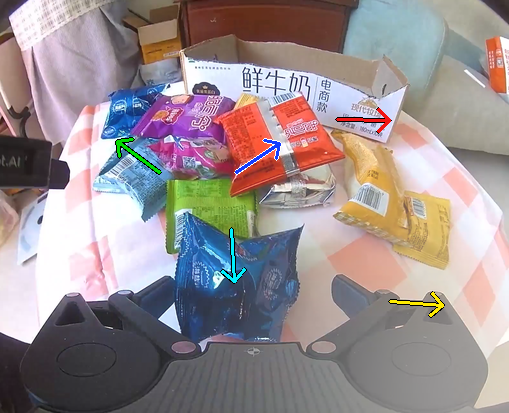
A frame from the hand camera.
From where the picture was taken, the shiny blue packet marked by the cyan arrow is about 4 inches away.
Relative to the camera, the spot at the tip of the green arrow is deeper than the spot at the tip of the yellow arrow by 8 inches.
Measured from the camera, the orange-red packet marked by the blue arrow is 7 inches away.
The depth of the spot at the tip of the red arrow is 9 inches.
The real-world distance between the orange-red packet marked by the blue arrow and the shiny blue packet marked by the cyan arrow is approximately 5 inches.
